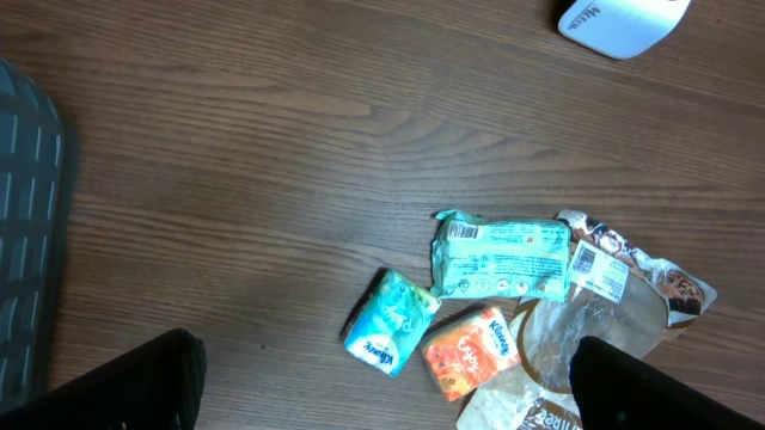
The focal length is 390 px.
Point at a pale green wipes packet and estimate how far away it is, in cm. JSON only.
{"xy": [500, 258], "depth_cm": 33.1}
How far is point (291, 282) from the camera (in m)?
0.326
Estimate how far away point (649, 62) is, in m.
0.394
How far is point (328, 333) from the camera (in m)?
0.330
